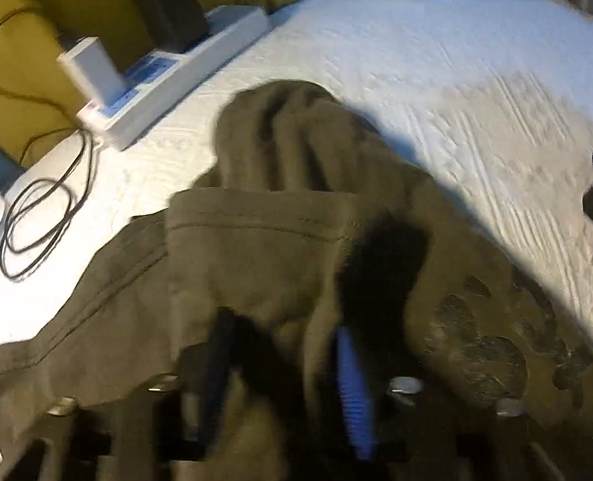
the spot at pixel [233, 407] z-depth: 108 mm
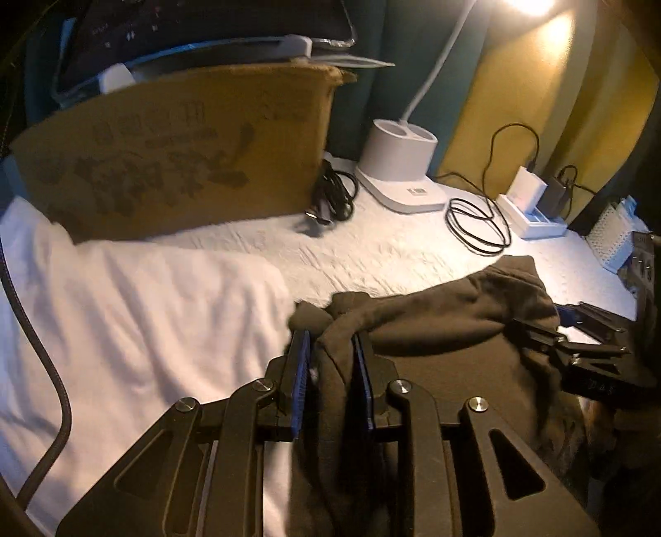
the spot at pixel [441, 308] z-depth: 148 mm
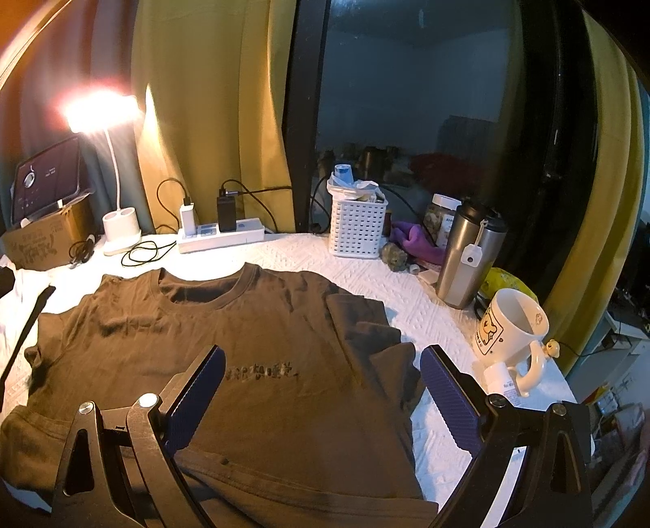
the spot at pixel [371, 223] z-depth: 441 mm
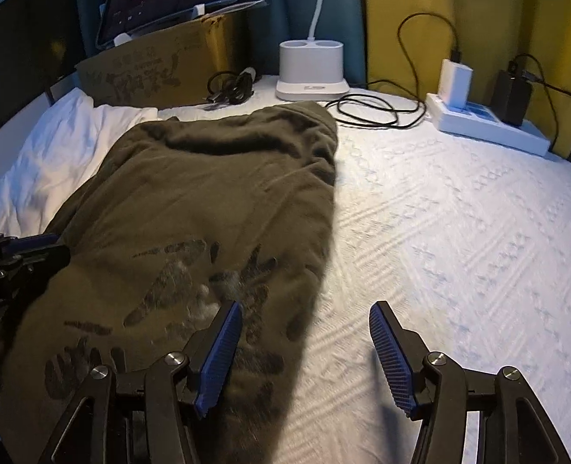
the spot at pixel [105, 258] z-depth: 150 mm
